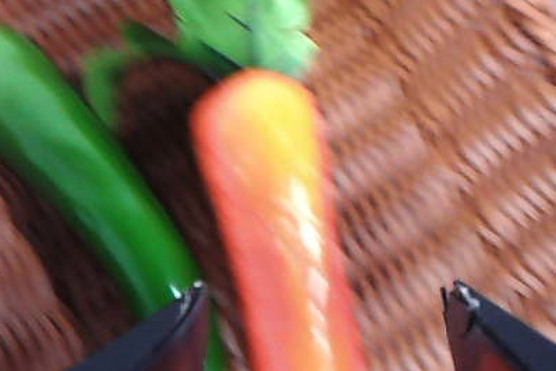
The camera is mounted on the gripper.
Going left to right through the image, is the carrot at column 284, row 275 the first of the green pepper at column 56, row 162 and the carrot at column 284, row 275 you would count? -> no
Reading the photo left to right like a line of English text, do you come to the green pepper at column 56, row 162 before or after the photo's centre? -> before
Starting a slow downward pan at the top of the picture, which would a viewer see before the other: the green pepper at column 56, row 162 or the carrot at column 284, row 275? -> the green pepper
